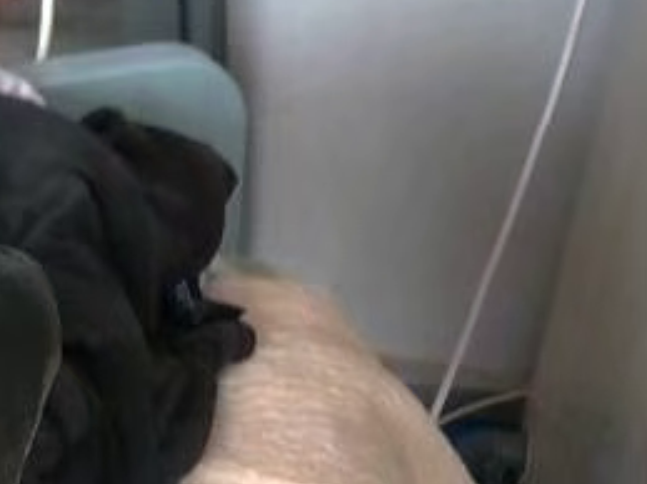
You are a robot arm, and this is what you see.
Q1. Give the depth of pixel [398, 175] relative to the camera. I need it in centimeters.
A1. 95.1

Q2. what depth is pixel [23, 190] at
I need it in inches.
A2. 13.3

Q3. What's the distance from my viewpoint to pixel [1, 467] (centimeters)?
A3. 9.0

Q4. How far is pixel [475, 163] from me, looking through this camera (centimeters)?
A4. 93.2

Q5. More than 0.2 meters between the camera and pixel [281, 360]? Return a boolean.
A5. True

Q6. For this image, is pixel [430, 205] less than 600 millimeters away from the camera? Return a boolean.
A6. False

